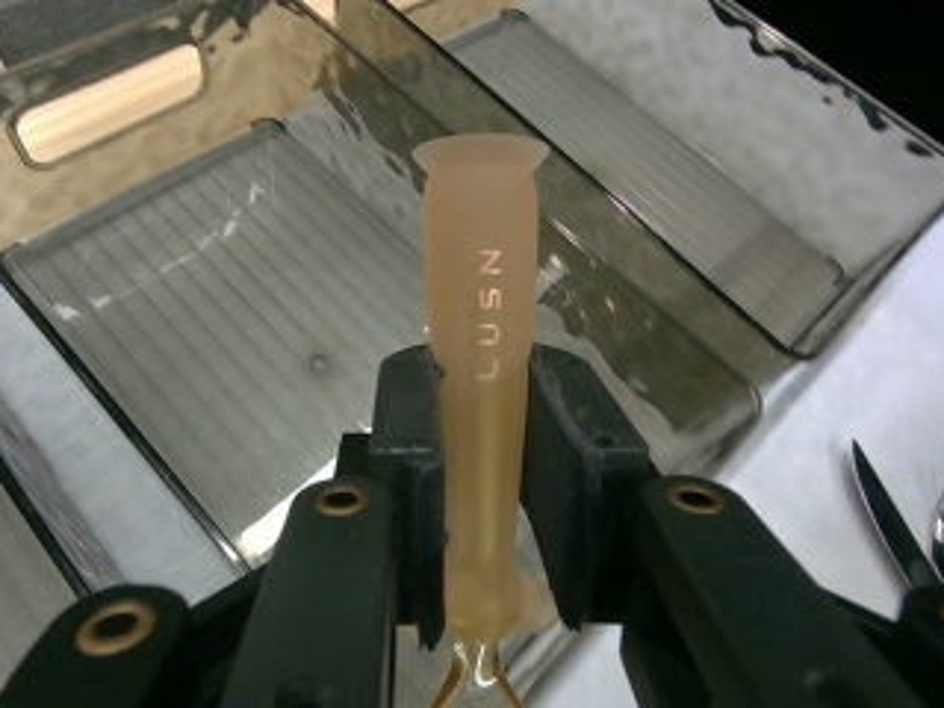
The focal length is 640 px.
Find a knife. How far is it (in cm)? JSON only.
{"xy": [886, 514], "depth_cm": 26.8}
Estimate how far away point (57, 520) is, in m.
0.178
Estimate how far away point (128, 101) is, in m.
0.267
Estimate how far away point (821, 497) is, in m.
0.277
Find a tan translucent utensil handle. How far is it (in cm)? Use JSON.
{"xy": [482, 207], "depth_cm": 8.0}
